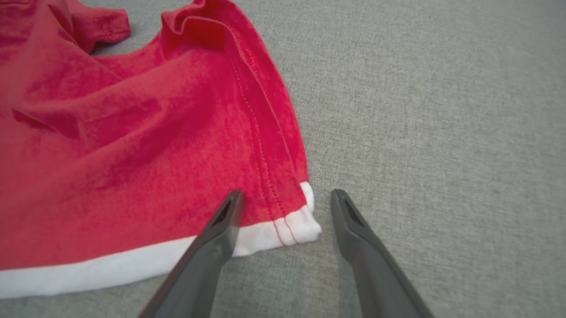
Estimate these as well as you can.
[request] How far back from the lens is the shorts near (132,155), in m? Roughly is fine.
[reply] 0.10 m from the camera.
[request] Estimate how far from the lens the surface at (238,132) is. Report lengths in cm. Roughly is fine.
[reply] I'd estimate 11 cm.
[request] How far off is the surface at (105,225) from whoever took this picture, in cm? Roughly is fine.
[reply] About 10 cm.
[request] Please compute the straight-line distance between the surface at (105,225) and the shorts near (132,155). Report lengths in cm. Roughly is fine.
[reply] That's roughly 3 cm.
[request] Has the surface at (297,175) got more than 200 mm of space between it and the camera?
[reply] no
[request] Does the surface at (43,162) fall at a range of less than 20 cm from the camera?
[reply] yes
